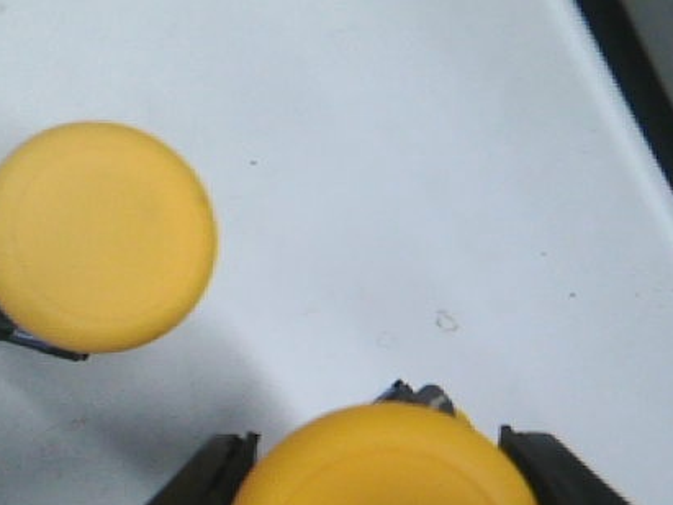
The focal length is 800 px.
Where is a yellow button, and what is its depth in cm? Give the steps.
Position in the image: (95, 220)
Edges: (95, 123), (95, 351)
Size in the image = 351 − 123 = 228 px
Real size ≈ 3.7 cm
Distance = focal length × real size / size in the image = 800 × 3.7 / 228 = 13.0 cm
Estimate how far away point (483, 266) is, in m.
0.267
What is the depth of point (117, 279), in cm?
13.3
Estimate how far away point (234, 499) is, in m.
0.106
